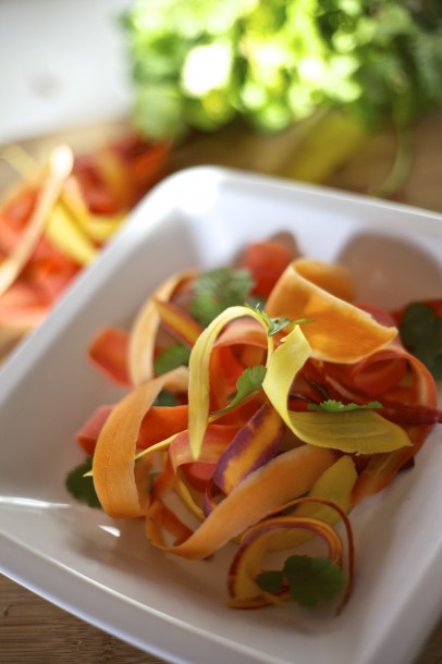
<question>In this picture, how far from the camera is the cilantro sprig @ column 305, row 579 (cm)? Reply in plain English.</question>
<answer>The cilantro sprig @ column 305, row 579 sits about 53.3 centimeters away.</answer>
<question>For this image, determine the depth of the spot at pixel column 312, row 543. (Unit: cm) Reply in plain English.</question>
<answer>About 56.5 centimeters from the camera.</answer>
<question>Estimate the camera's range to the spot at pixel column 13, row 419. (Unit: cm) Reply in plain English.</question>
<answer>About 61.8 centimeters from the camera.</answer>
<question>Determine the distance from the spot at pixel column 312, row 543 to the cilantro sprig @ column 305, row 579. (Unit: cm) Reply in plain English.</question>
<answer>Straight line: 3.4 centimeters.</answer>
